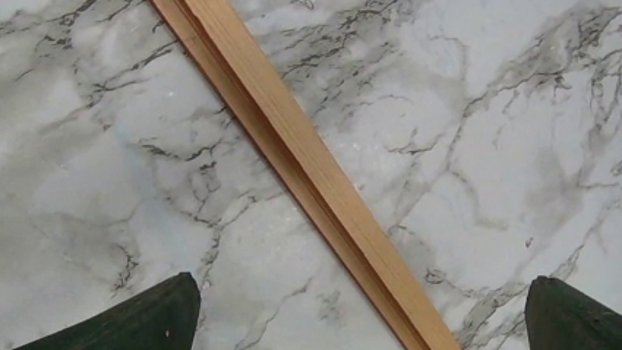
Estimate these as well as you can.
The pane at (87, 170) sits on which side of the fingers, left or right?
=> left
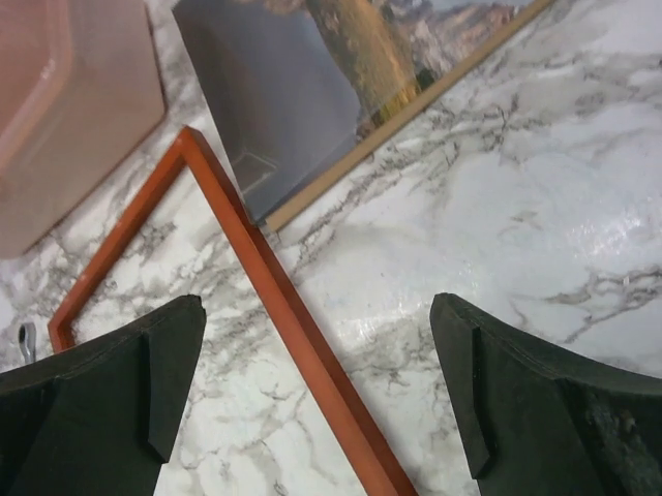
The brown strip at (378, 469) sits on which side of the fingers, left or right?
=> right
